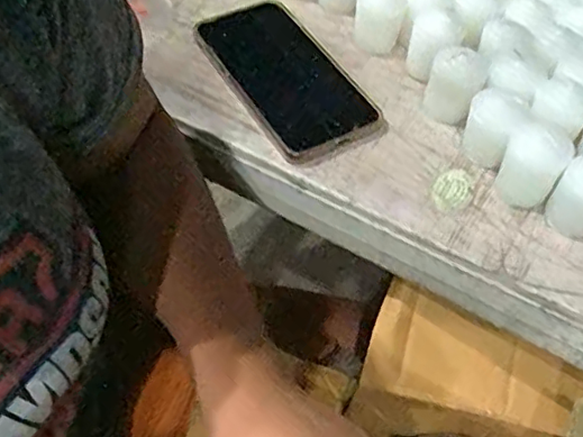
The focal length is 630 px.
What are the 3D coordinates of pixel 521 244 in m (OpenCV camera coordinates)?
(0.144, 0.016, 0.393)

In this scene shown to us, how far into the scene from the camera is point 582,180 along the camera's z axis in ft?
1.242

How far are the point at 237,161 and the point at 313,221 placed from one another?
0.067 m

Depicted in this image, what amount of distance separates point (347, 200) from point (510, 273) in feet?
0.363

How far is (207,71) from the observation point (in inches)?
18.83

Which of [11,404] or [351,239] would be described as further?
[351,239]

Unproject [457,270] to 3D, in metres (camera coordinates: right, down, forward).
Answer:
(0.104, 0.032, 0.391)

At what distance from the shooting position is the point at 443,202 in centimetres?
41.1

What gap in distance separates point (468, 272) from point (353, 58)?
0.670 ft

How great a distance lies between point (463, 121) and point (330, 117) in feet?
0.306

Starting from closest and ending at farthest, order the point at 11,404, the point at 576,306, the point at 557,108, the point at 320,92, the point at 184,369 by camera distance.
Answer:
the point at 11,404, the point at 576,306, the point at 557,108, the point at 320,92, the point at 184,369

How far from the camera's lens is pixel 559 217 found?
39.7cm

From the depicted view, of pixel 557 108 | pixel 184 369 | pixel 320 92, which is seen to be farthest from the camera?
pixel 184 369

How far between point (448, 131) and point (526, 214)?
0.268 feet

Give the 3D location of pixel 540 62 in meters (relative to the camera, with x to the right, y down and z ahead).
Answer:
(0.172, -0.108, 0.435)

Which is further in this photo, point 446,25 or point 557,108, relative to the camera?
point 446,25

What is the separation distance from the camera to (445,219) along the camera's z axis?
403mm

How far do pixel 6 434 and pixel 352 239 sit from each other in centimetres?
24.2

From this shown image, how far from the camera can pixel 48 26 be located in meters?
0.249

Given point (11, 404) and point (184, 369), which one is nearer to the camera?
point (11, 404)

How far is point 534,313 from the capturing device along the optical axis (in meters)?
0.380

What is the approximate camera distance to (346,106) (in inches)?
17.38

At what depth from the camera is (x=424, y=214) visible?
0.405 meters
